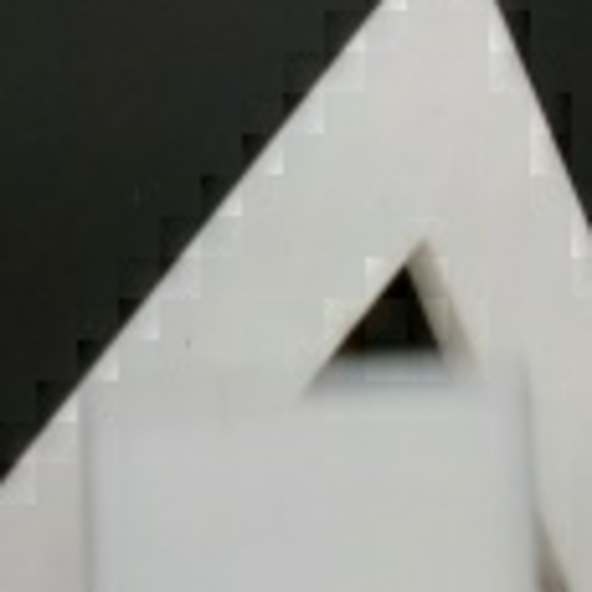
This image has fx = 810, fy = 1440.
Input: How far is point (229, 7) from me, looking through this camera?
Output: It's about 6 in away.
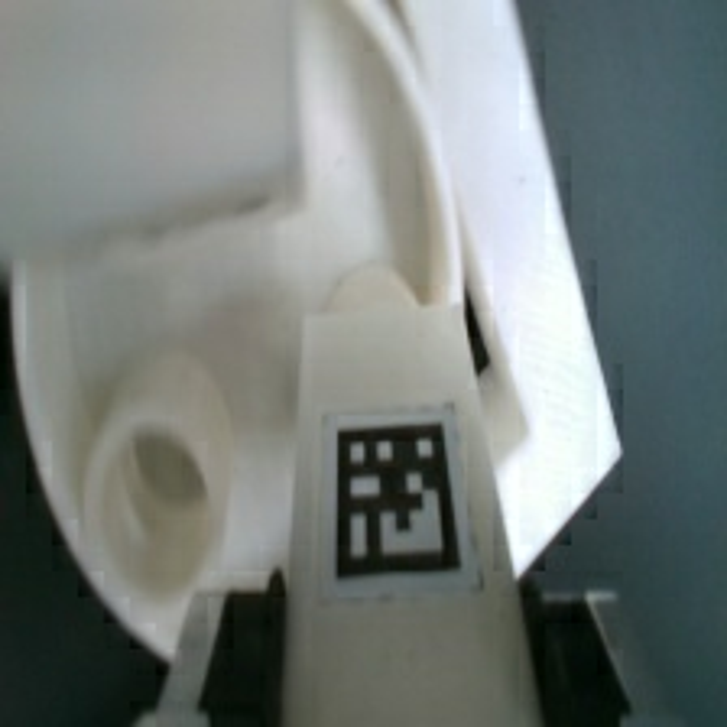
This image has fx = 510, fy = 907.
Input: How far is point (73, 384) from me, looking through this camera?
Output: It's about 5 in away.
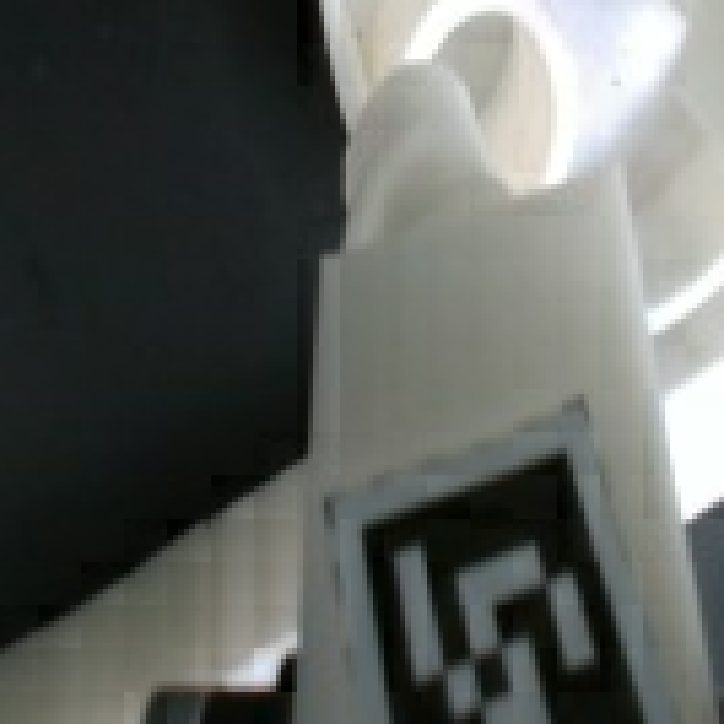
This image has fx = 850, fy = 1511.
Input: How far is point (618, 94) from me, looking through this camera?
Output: It's about 7 in away.
